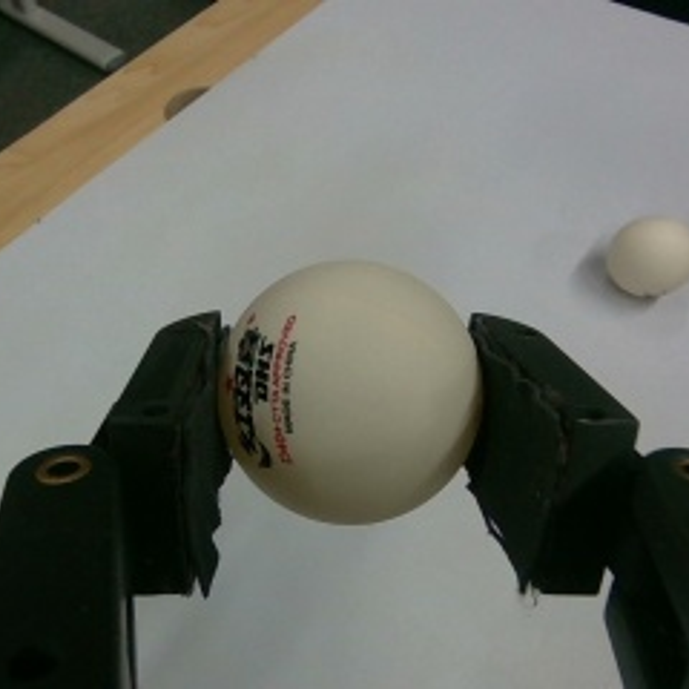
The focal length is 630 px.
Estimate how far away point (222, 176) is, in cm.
38.5
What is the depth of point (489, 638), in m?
0.237
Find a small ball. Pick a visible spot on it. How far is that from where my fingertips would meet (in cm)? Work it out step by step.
Where the fingertips would meet: at (340, 386), depth ~ 11.4 cm
Small ball: at (650, 256), depth ~ 29.3 cm
Forward = object depth - fingertip depth = 29.3 - 11.4 = 17.9 cm
Right of the fingertips ~ 16.2 cm
Down from the fingertips ~ -4.9 cm
Total distance = sqrt(forward**2 + right**2 + down**2) = sqrt(17.9**2 + 16.2**2 + (-4.9)**2) = 24.6 cm
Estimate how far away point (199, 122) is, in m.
0.415
